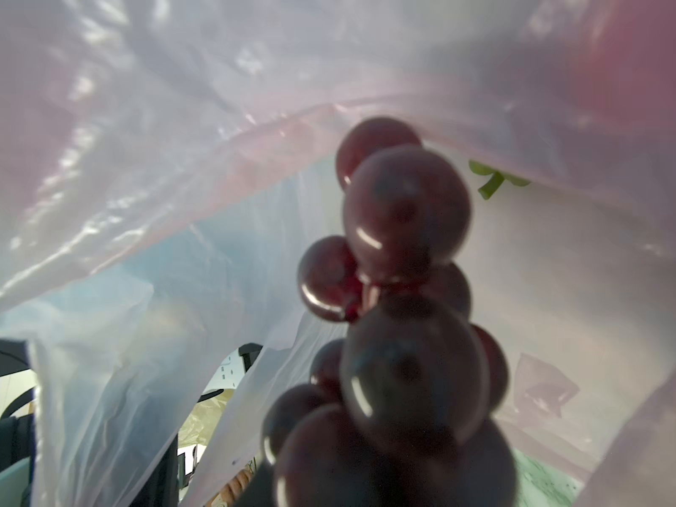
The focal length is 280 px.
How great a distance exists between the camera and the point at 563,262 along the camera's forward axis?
161 mm

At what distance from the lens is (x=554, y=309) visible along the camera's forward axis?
170 millimetres

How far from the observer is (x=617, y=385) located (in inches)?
5.77

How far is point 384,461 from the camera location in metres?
0.063

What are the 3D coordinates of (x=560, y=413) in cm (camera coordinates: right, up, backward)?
(14.4, -9.7, -17.6)

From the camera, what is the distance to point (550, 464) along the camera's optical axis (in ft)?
0.613

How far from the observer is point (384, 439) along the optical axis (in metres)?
0.060

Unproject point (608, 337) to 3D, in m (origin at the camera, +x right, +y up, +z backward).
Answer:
(0.149, -0.044, -0.147)

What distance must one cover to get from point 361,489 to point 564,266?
17.2 cm

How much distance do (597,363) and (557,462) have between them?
0.077 meters

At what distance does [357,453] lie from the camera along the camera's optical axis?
63mm

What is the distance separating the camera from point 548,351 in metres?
0.177

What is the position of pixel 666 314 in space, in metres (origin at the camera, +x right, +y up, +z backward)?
(0.157, -0.028, -0.125)

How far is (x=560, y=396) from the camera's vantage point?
0.174 m
